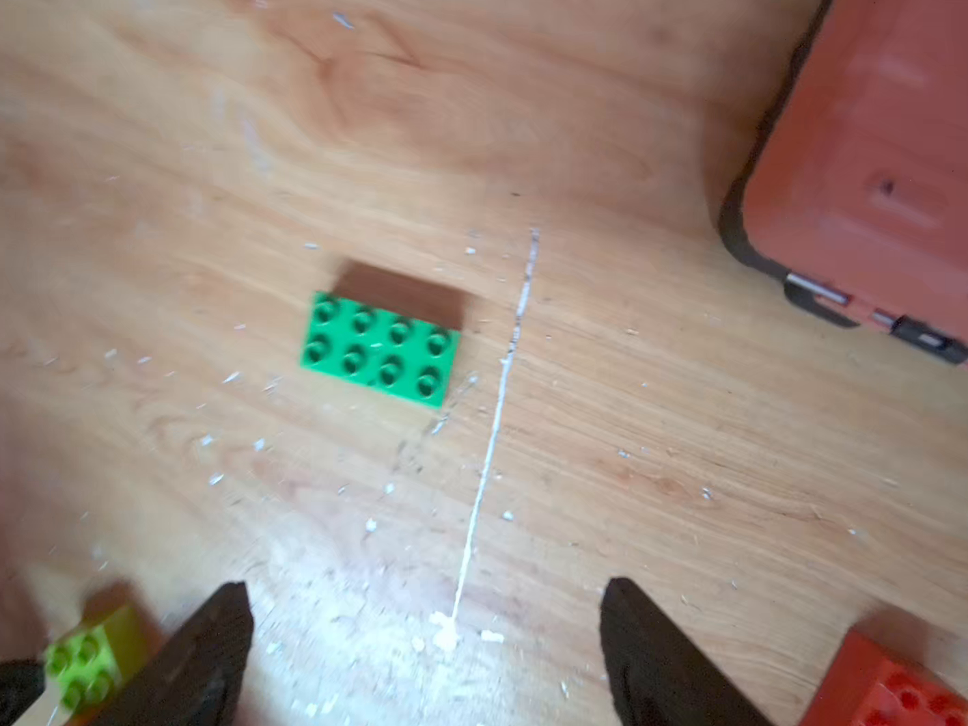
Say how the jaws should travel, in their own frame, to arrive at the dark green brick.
The dark green brick is 2.1 cm left, 0.0 cm up and 10.8 cm forward.
